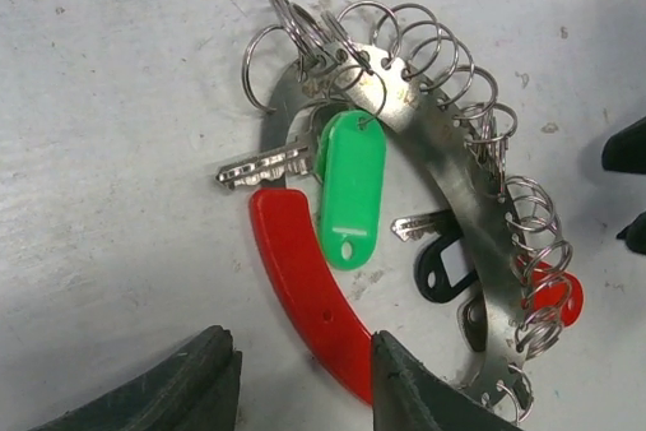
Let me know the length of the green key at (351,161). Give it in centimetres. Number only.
4.9
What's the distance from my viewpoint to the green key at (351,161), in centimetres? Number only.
17.0
